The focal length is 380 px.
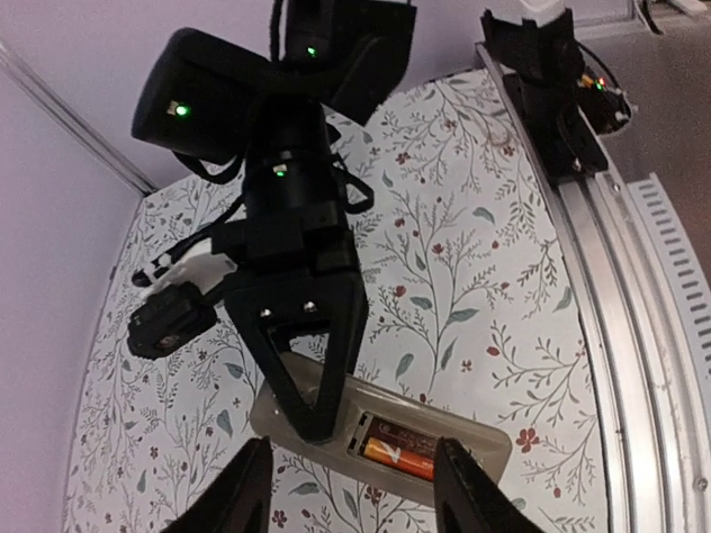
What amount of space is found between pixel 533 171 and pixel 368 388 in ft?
1.01

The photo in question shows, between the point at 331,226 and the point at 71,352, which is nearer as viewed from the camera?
the point at 331,226

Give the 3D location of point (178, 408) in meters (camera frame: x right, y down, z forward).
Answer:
(-0.212, 0.172, 0.407)

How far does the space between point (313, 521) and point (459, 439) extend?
203mm

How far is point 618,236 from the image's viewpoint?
0.968 ft

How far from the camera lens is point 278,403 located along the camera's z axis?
0.18 meters

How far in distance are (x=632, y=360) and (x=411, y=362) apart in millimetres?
190

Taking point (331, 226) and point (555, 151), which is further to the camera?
point (555, 151)

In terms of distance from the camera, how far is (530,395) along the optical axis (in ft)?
0.89

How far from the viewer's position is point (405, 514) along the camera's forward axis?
0.857 feet

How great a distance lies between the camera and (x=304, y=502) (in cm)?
29.8

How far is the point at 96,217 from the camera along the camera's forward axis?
646mm

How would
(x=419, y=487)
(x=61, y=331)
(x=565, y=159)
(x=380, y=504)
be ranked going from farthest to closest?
(x=61, y=331) → (x=565, y=159) → (x=380, y=504) → (x=419, y=487)

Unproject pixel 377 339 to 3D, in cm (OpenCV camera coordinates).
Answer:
(2.0, 6.7, 35.2)

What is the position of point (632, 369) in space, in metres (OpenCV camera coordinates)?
(0.218, 0.081, 0.241)

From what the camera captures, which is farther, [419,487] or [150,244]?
[150,244]

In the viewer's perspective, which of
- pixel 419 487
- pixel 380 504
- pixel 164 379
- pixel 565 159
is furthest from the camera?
pixel 164 379

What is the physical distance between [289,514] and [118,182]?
736 mm

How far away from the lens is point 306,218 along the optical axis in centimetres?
16.8

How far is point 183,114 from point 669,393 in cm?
37.8

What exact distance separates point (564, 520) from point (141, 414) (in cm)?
48.7

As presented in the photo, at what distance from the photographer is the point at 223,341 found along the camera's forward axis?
1.410ft

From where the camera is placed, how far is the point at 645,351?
0.24 meters
